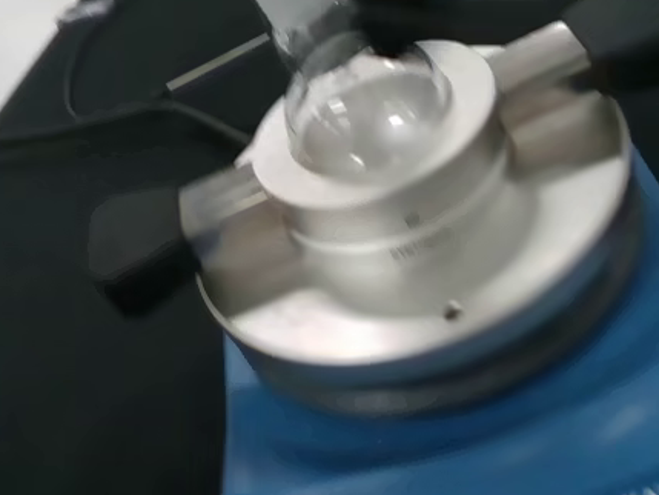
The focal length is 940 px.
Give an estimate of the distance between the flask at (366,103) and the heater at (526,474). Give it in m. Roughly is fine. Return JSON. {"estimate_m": 0.12}
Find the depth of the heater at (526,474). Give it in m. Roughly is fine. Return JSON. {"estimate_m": 0.27}
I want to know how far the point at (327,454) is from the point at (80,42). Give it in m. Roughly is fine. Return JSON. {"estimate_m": 0.49}
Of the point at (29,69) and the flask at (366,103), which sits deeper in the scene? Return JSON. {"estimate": "point at (29,69)"}
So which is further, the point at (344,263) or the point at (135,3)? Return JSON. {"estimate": "point at (135,3)"}
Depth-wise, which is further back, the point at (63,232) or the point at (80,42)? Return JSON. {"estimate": "point at (80,42)"}
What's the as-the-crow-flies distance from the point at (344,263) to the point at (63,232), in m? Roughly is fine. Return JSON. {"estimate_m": 0.29}
